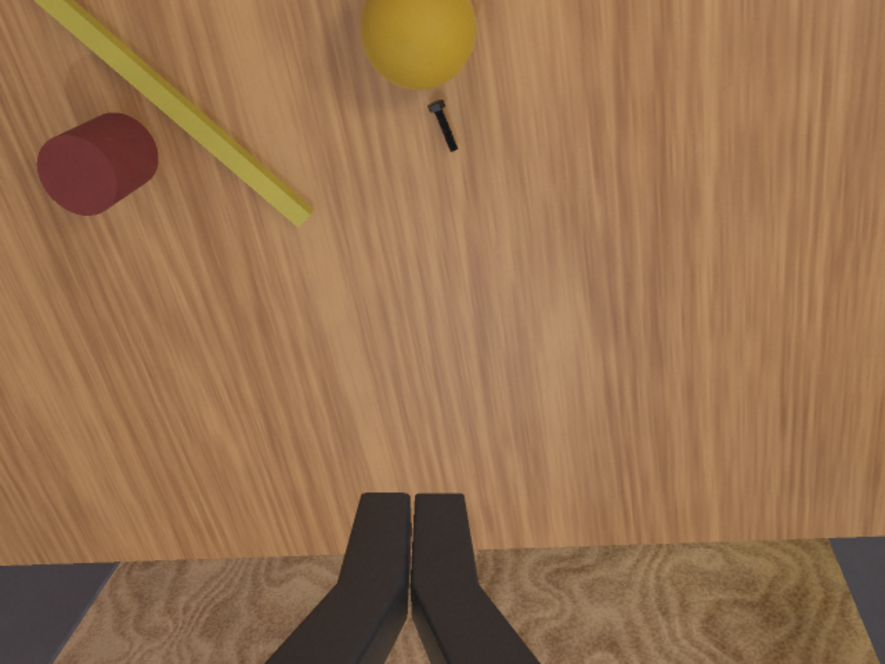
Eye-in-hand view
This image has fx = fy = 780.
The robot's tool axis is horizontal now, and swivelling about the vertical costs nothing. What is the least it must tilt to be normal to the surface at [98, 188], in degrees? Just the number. 90
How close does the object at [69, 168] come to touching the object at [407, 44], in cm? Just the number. 11.2
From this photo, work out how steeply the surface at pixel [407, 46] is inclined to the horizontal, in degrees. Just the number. 8
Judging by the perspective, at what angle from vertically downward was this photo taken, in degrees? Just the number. 30
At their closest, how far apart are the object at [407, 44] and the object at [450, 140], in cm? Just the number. 1.3
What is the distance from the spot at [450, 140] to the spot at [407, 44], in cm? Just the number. 5.9
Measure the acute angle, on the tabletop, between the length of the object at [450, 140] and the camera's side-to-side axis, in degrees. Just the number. 67
